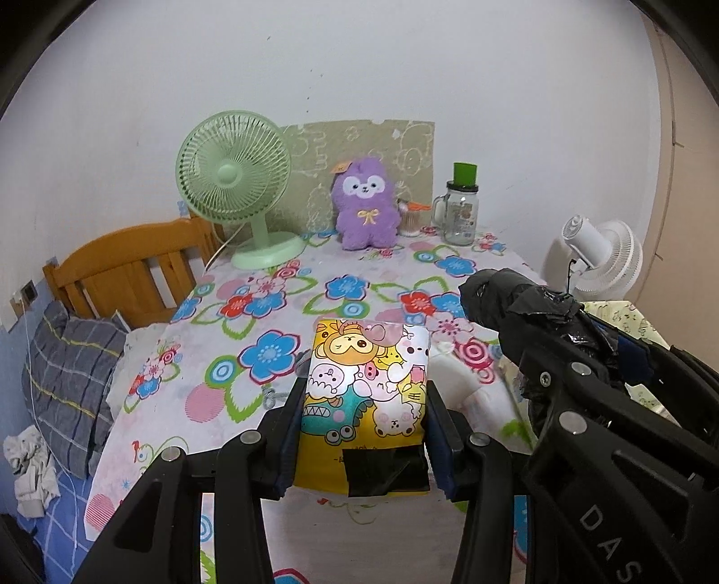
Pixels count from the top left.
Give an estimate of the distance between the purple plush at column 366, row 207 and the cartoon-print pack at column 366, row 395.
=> 514 millimeters.
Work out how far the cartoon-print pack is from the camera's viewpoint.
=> 101 millimeters.
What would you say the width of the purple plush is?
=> 135 millimeters.
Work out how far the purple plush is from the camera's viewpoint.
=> 548 millimeters.
